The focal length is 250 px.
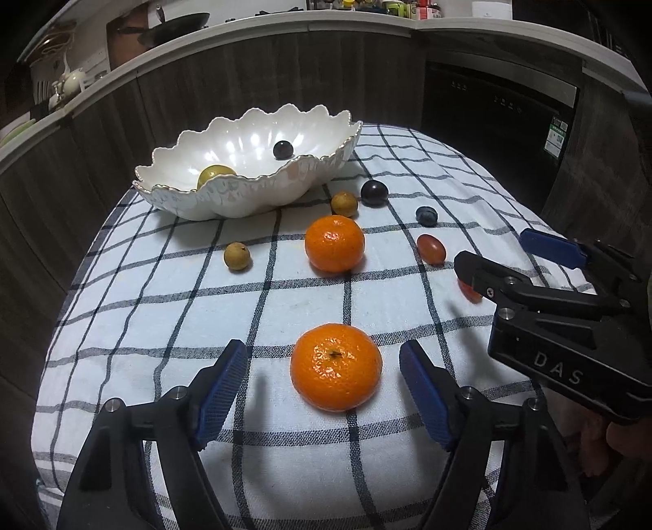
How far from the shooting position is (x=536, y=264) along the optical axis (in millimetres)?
160

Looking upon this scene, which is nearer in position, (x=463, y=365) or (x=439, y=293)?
(x=463, y=365)

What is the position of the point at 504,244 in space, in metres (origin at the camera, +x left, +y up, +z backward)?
(-0.175, 0.031, -0.193)

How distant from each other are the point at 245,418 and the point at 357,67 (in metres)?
0.942

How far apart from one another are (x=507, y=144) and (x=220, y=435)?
724mm

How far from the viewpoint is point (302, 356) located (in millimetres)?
113

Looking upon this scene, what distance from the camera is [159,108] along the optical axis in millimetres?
575

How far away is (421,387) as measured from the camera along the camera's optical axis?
3.29 inches

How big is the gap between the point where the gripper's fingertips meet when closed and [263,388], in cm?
4.5

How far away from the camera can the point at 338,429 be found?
0.375 ft

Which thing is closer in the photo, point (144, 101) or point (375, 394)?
point (375, 394)

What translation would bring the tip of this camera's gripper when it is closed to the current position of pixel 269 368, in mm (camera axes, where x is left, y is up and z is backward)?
(31, -20, -10)

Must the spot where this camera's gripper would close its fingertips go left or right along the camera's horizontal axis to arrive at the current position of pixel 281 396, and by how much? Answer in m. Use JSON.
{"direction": "left", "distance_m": 0.023}

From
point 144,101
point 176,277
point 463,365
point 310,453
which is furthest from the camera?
point 144,101

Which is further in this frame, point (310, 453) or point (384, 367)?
point (384, 367)

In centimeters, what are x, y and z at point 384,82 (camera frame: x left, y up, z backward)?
(-22.0, 68.7, -66.6)

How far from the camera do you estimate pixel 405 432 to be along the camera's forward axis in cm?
10.9

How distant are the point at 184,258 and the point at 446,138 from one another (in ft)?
2.733

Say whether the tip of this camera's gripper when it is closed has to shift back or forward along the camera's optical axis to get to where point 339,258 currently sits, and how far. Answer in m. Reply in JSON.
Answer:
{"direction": "forward", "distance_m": 0.040}

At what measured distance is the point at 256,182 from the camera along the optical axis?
0.180m

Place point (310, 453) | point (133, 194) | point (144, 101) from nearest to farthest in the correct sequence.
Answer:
point (310, 453) → point (133, 194) → point (144, 101)

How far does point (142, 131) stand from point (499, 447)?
1107 mm

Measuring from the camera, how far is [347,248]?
169 mm

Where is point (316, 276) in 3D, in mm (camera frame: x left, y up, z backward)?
(5, 1, -187)

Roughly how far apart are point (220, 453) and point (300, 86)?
0.912m

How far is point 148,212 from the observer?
0.908 ft

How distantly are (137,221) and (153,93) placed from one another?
0.686 meters
